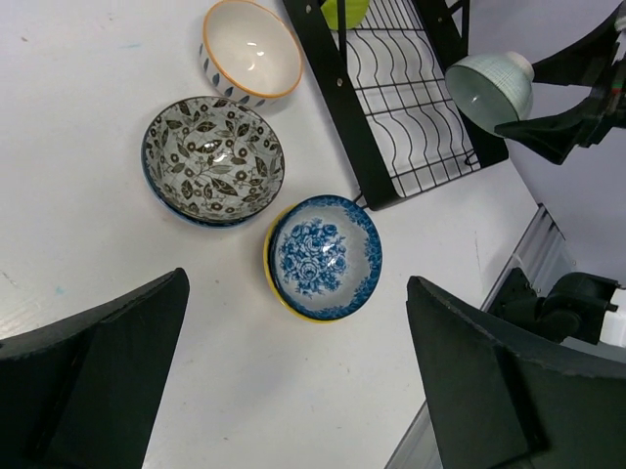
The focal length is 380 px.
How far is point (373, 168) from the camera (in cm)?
44.0
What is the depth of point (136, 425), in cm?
10.7
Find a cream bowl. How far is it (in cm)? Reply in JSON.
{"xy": [250, 56], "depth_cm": 45.0}
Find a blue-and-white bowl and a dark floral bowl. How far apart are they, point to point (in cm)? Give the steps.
Blue-and-white bowl: pixel (325, 256), depth ≈ 41.4 cm
Dark floral bowl: pixel (211, 155), depth ≈ 37.0 cm
Offset across the image ≈ 14.9 cm
Depth offset = 41.4 - 37.0 = 4.4 cm
Total distance = √(offset across the image² + depth offset²) = √(14.9² + 4.4²) = 15.5 cm
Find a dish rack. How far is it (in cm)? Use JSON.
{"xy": [409, 144], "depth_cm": 54.2}
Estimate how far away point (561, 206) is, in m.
0.73
